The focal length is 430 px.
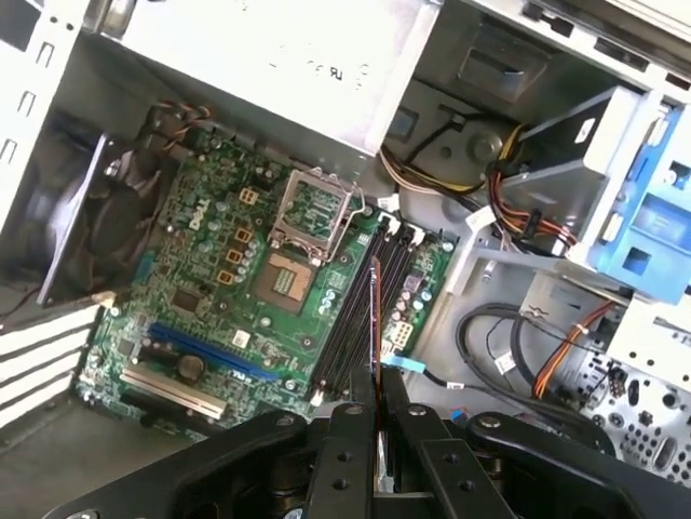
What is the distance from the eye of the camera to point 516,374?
37.2 centimetres

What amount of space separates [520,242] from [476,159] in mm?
79

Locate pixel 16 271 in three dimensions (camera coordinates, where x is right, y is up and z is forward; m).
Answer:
(-0.162, -0.004, 0.208)

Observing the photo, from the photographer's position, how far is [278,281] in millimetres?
348

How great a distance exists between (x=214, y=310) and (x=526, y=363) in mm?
256

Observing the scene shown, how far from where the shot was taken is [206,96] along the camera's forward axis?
0.232 meters

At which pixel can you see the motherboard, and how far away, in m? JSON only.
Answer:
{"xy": [205, 269], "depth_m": 0.348}

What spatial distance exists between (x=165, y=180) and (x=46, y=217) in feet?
0.290

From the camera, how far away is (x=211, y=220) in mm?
344

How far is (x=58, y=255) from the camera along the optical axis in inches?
7.97

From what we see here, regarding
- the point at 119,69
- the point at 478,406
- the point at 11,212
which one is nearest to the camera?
the point at 11,212

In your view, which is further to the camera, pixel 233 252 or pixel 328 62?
pixel 233 252

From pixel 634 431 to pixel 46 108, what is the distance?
39.6cm

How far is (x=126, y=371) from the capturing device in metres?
0.340

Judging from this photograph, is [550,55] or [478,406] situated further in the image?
[478,406]

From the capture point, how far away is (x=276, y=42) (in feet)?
0.646

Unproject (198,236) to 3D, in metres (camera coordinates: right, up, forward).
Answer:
(-0.120, 0.023, 0.346)

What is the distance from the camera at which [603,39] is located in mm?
191
